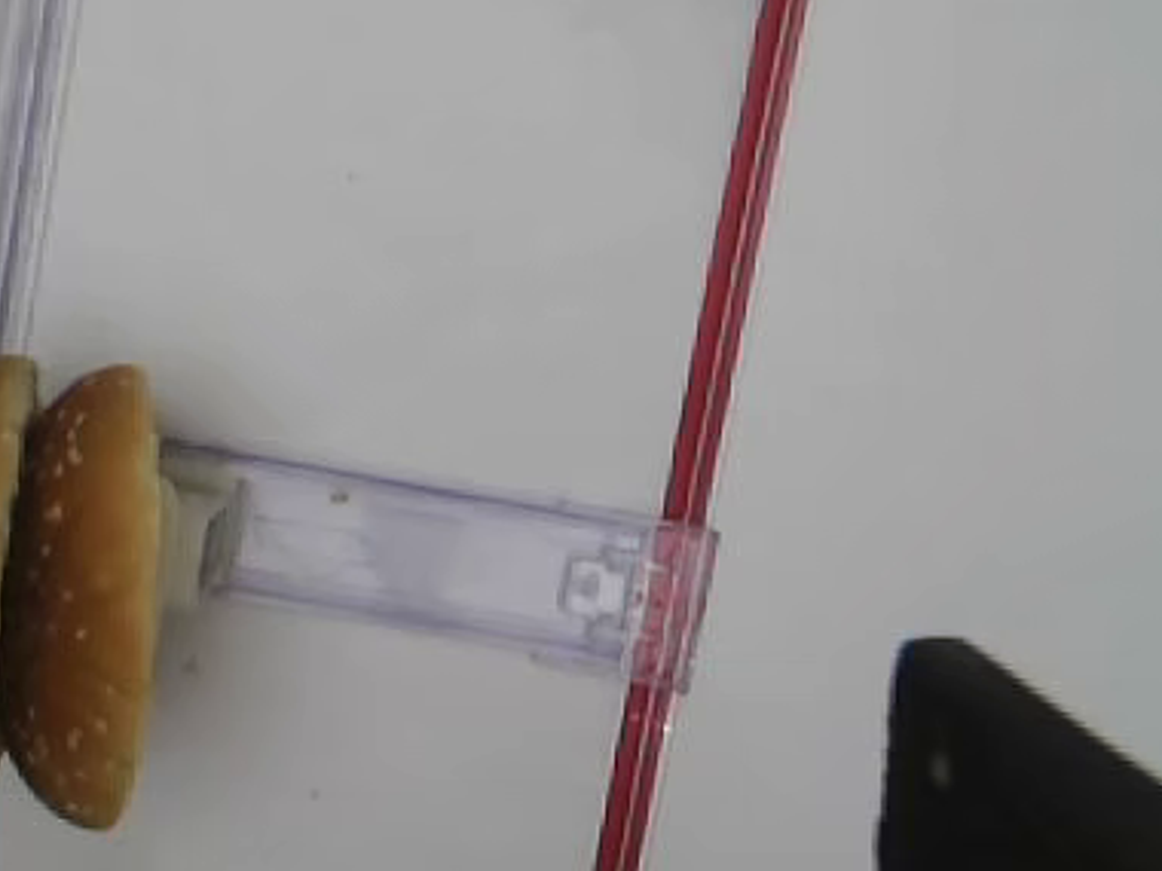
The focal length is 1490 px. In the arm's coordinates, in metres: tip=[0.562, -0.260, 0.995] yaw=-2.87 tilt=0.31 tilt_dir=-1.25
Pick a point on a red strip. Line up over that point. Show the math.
Red strip: pixel (710, 365)
Going straight down, the gripper lands at: (438, 411)
Offset right in the picture: about 0.063 m
Offset up in the picture: about 0.011 m
Picture right, in the arm's axes = (cos(yaw), sin(yaw)) = (cos(-2.87), sin(-2.87)) = (-0.963, -0.268)
Picture up, in the arm's axes = (-sin(yaw), cos(yaw)) = (0.268, -0.963)
Move = offset right * picture right + offset up * picture up = 0.063 * (-0.963, -0.268) + 0.011 * (0.268, -0.963) = (-0.058, -0.027) m
Goal = tip + move = (0.562, -0.260) + (-0.058, -0.027) = (0.504, -0.287) m
Length of the move = sqrt((-0.058)^2 + (-0.027)^2) = 0.064 m
Lined up already (within 0.02 m)? 0.064 >= 0.02, so no
